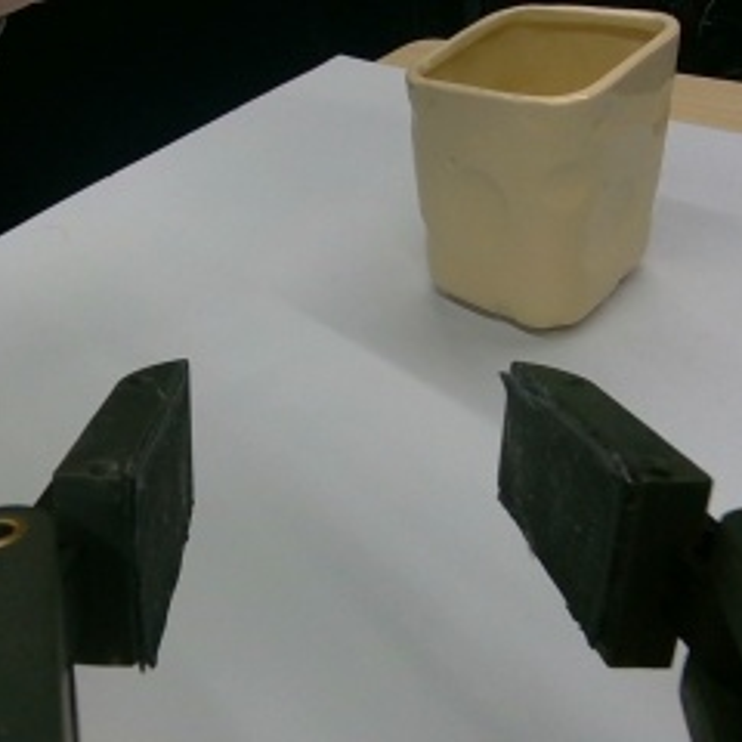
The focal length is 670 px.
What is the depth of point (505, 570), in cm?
22.3
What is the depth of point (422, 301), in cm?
33.3
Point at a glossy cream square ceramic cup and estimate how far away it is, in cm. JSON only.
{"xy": [493, 112], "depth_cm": 23.7}
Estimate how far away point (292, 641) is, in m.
0.223
